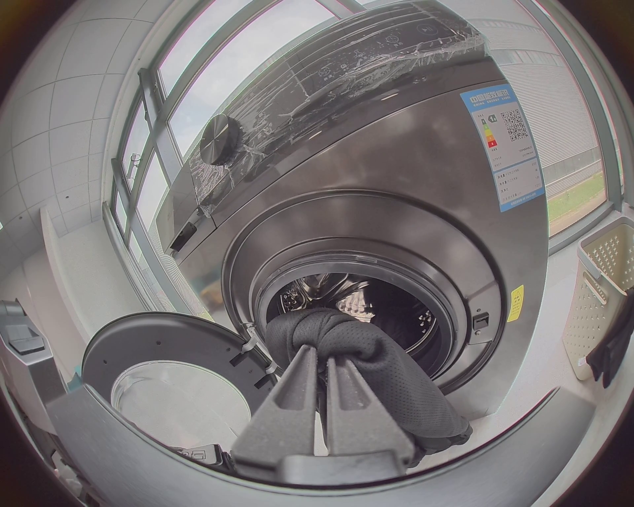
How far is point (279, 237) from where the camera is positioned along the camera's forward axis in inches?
7.91

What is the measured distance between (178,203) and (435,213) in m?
0.345

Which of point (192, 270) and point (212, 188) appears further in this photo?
point (192, 270)

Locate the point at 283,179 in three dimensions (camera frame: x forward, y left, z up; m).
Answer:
(0.160, 0.034, 0.073)

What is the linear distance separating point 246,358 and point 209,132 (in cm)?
36.9

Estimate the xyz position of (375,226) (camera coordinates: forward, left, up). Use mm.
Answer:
(160, -56, 26)

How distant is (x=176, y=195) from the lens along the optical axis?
0.739 feet

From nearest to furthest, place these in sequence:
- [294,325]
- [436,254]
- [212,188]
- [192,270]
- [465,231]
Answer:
[294,325]
[465,231]
[436,254]
[212,188]
[192,270]

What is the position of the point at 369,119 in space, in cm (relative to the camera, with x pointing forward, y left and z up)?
(11.5, -4.3, 10.9)

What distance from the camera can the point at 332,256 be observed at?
0.610 ft

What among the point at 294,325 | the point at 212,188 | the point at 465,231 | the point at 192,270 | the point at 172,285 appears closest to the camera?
the point at 294,325

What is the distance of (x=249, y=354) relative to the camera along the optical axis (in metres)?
0.294

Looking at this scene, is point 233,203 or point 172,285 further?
point 172,285

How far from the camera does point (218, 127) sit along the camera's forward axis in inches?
5.77

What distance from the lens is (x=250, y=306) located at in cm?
28.0

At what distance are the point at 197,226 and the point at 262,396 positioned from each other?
35.4cm

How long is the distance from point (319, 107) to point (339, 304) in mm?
573

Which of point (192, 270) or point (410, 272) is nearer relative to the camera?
point (410, 272)

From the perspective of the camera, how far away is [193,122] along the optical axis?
2.923 ft

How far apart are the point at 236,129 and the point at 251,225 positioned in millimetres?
112

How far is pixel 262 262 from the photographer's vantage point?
0.229 metres

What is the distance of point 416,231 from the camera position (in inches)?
5.80

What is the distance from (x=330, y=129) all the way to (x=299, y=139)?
2.9cm
